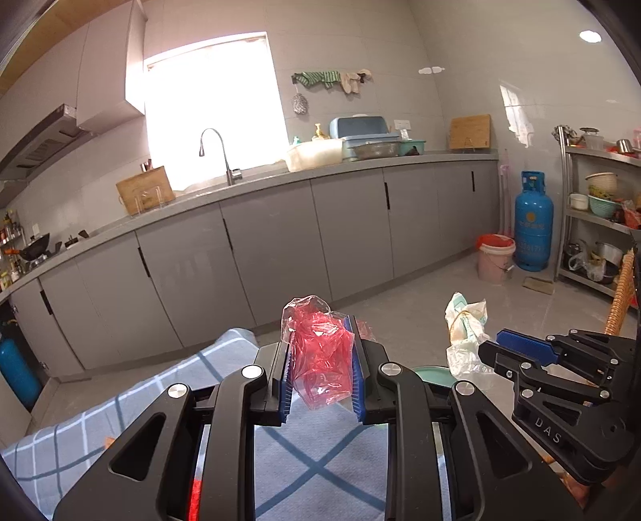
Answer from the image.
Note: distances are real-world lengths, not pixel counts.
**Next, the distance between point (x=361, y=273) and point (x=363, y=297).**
15.3 cm

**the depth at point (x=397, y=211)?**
130.0 cm

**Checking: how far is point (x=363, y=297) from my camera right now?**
139.6 cm

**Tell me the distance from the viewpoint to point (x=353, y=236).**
125.5 cm

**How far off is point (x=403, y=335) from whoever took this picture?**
107.4 cm

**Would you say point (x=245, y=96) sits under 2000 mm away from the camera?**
Yes

